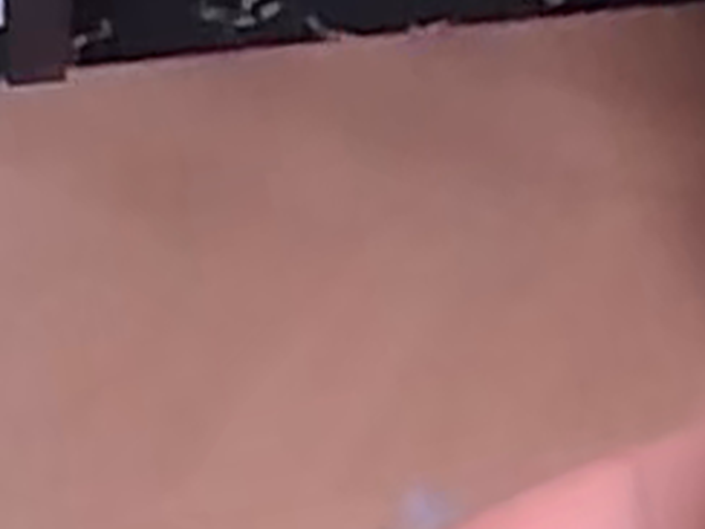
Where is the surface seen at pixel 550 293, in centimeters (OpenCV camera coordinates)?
(17.5, 2.7, 156.0)

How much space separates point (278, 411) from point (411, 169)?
371 mm

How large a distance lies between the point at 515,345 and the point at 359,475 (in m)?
0.215

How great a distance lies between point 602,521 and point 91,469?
3.152 feet

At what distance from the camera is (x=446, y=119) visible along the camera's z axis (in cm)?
176.9

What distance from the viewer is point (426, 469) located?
4.584 feet

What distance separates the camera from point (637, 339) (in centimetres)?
152.2

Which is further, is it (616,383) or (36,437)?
(616,383)

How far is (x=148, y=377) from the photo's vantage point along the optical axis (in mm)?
1397

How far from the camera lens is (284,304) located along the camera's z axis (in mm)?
1498

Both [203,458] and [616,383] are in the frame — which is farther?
[616,383]

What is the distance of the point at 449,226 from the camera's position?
5.313 feet

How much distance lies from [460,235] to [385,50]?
329mm

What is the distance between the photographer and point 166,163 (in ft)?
5.261

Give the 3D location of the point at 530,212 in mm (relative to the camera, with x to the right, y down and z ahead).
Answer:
(166, -48, 1650)

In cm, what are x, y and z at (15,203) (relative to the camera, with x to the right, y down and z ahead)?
(-30.2, -5.5, 153.2)

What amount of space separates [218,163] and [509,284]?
0.973 feet

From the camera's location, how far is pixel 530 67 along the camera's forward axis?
73.93 inches

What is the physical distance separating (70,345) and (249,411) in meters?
0.157

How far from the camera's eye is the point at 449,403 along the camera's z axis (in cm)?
145.8
